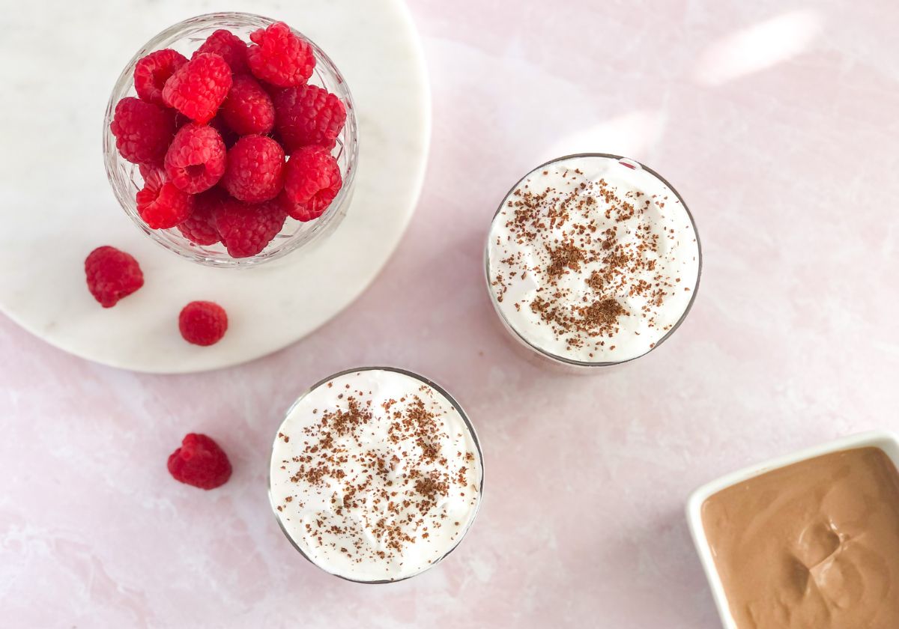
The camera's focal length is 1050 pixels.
1. Quick check: width of the red raspberry located at (310, 183)?
~2.4 centimetres
2. Width across the glass bowl of raspberries, please.
~8.2 centimetres
3. The whipped cream topping located at (376, 475) width?
~7.4 centimetres
